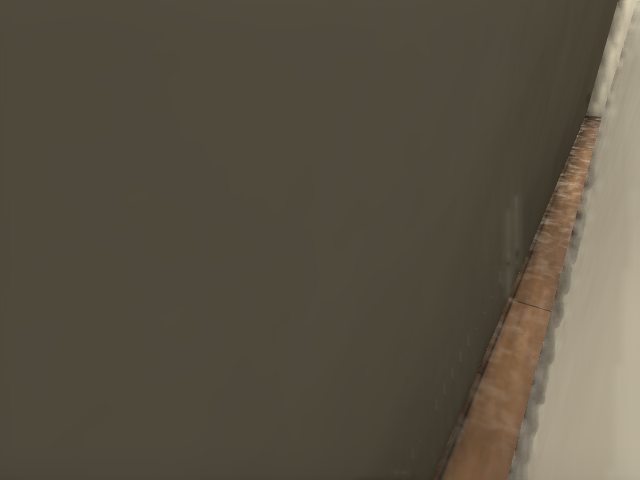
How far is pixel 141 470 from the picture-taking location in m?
0.105

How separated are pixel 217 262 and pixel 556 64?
29.21 inches

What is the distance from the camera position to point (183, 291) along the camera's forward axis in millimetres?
102

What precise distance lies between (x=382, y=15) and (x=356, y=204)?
74 millimetres

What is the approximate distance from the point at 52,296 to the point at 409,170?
0.583 ft

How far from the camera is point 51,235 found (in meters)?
0.072

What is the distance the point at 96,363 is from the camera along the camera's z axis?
8.6 cm

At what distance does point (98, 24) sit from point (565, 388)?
265 mm

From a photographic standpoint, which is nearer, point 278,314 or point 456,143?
point 278,314

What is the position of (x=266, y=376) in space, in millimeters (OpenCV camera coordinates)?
(-20, 50, 145)

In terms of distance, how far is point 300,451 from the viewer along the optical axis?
0.186 meters

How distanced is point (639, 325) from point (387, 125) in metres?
0.118

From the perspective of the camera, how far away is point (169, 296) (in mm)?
98

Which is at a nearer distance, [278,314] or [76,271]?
[76,271]

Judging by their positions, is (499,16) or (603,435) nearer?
(603,435)

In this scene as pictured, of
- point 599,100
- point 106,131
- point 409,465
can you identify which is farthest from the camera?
point 599,100

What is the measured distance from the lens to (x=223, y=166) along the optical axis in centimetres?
10.3

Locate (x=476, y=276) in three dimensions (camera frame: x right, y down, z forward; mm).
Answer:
(198, 46, 498)

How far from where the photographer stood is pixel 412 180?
0.222 metres

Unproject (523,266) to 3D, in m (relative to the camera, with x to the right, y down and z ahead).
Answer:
(0.604, 0.079, 1.168)

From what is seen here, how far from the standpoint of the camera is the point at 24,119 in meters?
0.064

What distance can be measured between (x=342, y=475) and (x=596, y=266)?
0.682 feet

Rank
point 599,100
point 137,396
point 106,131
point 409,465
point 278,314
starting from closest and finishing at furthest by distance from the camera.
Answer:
point 106,131 < point 137,396 < point 278,314 < point 409,465 < point 599,100
